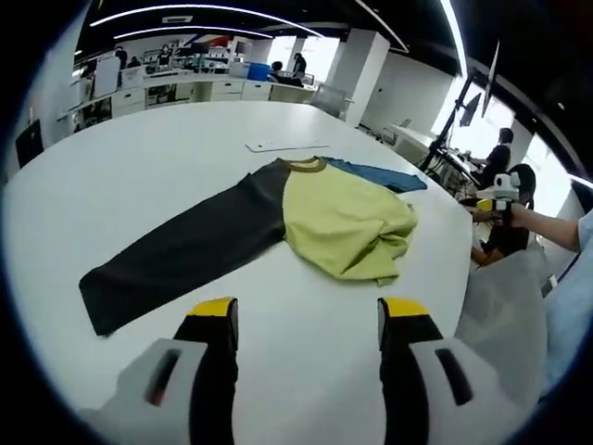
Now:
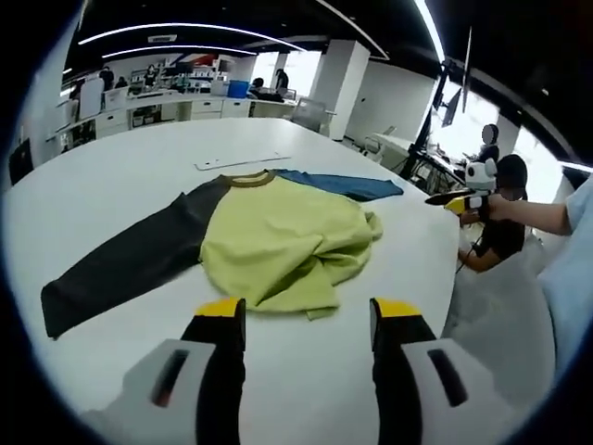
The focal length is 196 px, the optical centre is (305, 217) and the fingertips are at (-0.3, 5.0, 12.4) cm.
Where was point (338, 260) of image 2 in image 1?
[393, 240]
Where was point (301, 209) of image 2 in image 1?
[356, 197]
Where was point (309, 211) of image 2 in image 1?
[364, 199]
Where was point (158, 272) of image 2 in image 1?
[241, 250]
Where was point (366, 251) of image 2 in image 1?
[409, 235]
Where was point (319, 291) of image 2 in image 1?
[384, 263]
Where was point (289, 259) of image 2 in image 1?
[364, 237]
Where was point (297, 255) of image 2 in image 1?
[369, 234]
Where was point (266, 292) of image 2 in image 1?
[348, 264]
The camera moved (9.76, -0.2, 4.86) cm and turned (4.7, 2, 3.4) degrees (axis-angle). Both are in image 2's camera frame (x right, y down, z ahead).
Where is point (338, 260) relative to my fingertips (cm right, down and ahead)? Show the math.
Same point in image 1: (393, 240)
Lens distortion: too large to triangulate
Estimated depth ≈ 26.1 cm
Right of the camera = (x − centre x) × depth ÷ focal length = (338 − 305) × 26.1 ÷ 196 = 4.4 cm
Down from the camera = (y − centre y) × depth ÷ focal length = (260 − 217) × 26.1 ÷ 196 = 5.7 cm
Offset = (right, down, depth) − fingertips = (4.4, 5.7, 26.1) − (-0.3, 5.0, 12.4) = (4.7, 0.7, 13.7) cm
Would the fingertips close on that exact spot? no
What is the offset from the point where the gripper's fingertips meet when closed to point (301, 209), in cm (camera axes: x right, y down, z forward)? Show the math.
Same point in image 1: (356, 197)
Lens distortion: small
Without the rotation = (356, 197) rotated by (-4.7, -2, -3.4) degrees = (348, 210)
Disparity in x = 348 − 301 = 47 px
Pixels from centre = 348 − 305 = 43 px
Depth = (focal length × move right − pixels from centre × move ahead) ÷ disparity = (196 × 9.76 − 43 × 4.86) ÷ 47 = (1912.96 − 208.98) ÷ 47 = 1703.98 ÷ 47 = 36.3 cm
Right of the camera = (x − centre x) × depth ÷ focal length = (301 − 305) × 36.3 ÷ 196 = -0.7 cm
Down from the camera = (y − centre y) × depth ÷ focal length = (209 − 217) × 36.3 ÷ 196 = -1.5 cm
Offset = (right, down, depth) − fingertips = (-0.7, -1.5, 36.3) − (-0.3, 5.0, 12.4) = (-0.4, -6.5, 23.9) cm
Would the fingertips close on that exact spot? no
